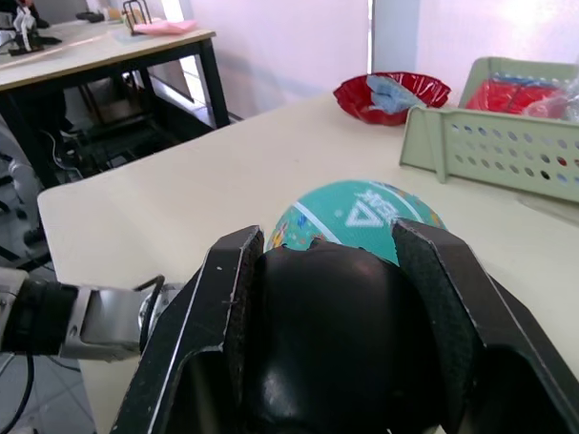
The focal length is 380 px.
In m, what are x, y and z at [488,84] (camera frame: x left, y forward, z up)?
(-0.365, 0.660, 0.242)

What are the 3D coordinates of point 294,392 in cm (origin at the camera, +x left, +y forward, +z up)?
(-0.1, 6.2, -2.9)

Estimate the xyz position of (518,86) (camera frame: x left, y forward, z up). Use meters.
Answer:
(-0.395, 0.621, 0.225)

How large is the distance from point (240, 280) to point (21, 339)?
31.1 cm

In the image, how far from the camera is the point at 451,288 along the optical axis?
6.2cm

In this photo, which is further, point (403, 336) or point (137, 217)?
point (137, 217)

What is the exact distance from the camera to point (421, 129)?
55.6 cm

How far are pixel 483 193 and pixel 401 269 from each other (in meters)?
0.525

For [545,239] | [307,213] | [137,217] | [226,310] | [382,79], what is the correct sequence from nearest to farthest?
[226,310] < [307,213] < [545,239] < [137,217] < [382,79]

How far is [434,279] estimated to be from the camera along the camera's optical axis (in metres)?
0.069

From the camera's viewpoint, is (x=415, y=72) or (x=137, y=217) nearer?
(x=137, y=217)

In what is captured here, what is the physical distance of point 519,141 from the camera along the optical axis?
481 mm

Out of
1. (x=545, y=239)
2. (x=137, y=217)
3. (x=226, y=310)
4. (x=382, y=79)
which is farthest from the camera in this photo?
(x=382, y=79)

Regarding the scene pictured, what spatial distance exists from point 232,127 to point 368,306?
81.5cm

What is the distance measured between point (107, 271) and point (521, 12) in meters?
0.867

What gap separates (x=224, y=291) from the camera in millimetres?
65

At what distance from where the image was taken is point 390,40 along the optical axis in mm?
968

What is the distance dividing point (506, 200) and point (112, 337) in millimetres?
518

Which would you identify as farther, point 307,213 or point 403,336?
point 307,213

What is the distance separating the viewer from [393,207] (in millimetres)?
283

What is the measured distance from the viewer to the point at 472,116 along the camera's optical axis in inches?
19.67

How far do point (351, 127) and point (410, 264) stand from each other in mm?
711

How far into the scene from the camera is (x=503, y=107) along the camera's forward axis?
61.7 cm
